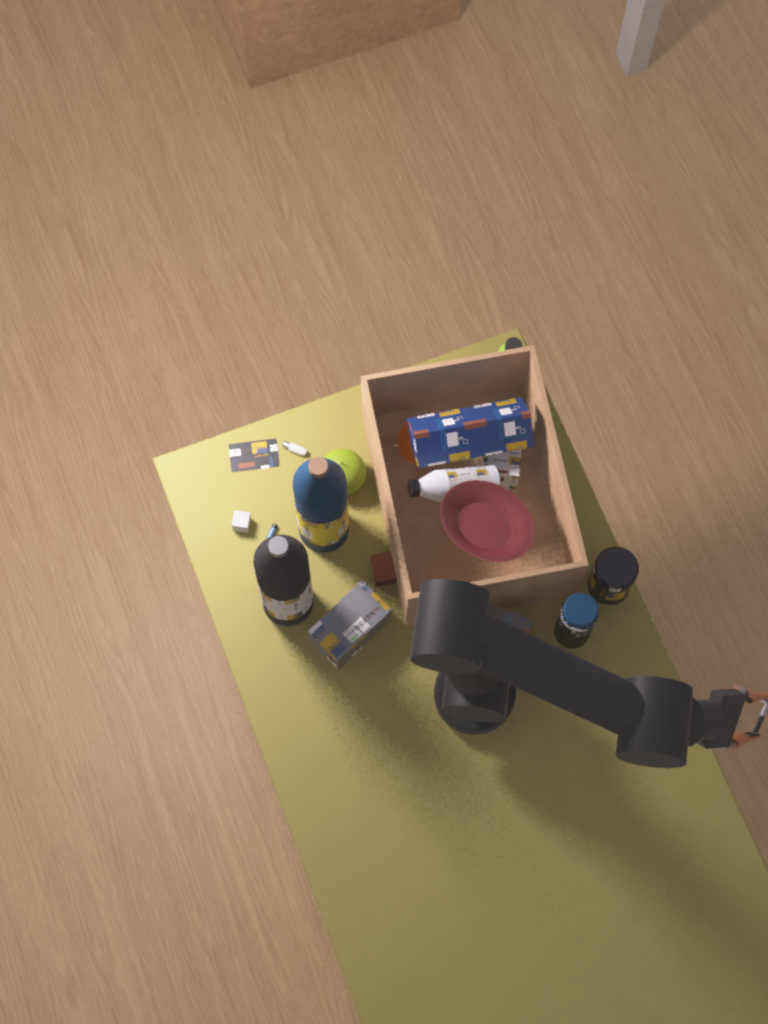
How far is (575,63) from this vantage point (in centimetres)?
422.9

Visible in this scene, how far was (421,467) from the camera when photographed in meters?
2.85

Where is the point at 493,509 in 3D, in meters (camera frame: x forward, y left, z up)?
(2.822, -0.183, 0.004)

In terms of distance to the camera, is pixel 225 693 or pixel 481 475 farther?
pixel 225 693

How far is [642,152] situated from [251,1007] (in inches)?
87.22

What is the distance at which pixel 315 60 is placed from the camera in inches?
165.00

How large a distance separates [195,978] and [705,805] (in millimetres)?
1260

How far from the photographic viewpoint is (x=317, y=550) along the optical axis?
114.79 inches

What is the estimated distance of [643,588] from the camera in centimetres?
377.6

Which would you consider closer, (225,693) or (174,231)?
(225,693)

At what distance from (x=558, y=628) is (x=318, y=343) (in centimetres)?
137.0

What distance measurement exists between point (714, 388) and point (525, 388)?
1.09m

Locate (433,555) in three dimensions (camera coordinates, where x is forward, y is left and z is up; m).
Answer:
(2.921, -0.086, -0.075)

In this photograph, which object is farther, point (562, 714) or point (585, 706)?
point (562, 714)

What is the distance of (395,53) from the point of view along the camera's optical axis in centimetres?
423.6

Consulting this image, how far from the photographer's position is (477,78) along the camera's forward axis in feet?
13.82

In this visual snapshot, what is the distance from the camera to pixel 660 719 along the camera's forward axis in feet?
8.04

